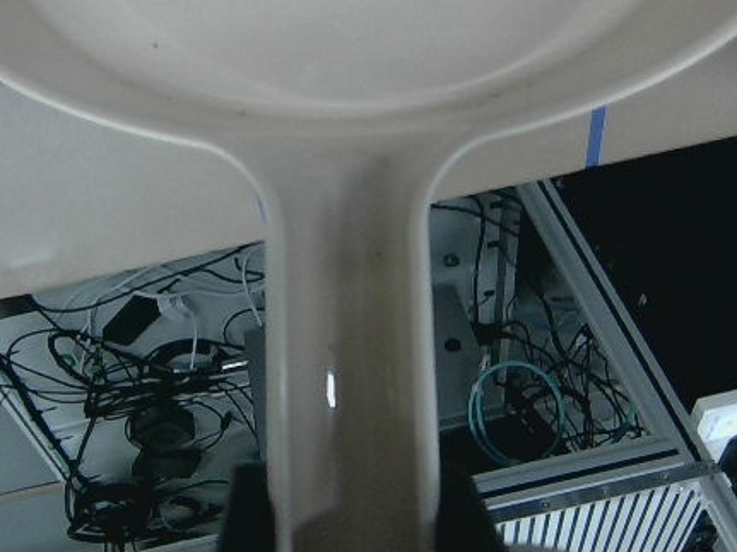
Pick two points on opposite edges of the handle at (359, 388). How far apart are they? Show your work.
Actual span ≈ 2.7 cm
Edges: (268, 391), (433, 386)
Apparent span = sqrt((433 - 268)^2 + (391 - 386)^2) = 165 px
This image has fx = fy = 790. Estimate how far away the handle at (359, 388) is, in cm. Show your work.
Depth = focal length * actual span / apparent span = 790 * 2.7 / 165 = 12.9 cm
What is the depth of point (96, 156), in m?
0.500
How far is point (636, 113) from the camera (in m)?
0.555
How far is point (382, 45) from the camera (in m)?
0.192
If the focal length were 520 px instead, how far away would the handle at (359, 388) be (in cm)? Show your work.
Depth = focal length * actual span / apparent span = 520 * 2.7 / 165 = 8.5 cm
